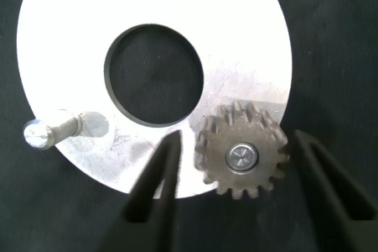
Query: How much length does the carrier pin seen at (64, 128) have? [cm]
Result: 2.9 cm
